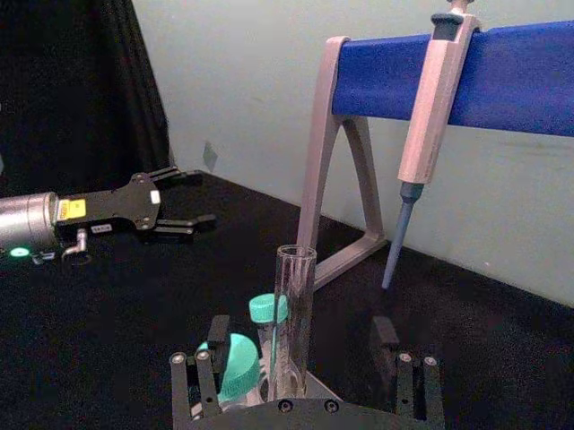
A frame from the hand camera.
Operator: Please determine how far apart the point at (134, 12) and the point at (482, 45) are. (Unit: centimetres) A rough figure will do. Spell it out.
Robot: eighty-seven centimetres
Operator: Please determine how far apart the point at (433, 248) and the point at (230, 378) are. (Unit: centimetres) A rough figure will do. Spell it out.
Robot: thirty-seven centimetres
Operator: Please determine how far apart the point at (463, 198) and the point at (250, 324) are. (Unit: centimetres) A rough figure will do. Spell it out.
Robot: twenty-nine centimetres
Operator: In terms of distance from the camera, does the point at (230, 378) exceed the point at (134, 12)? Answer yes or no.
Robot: no
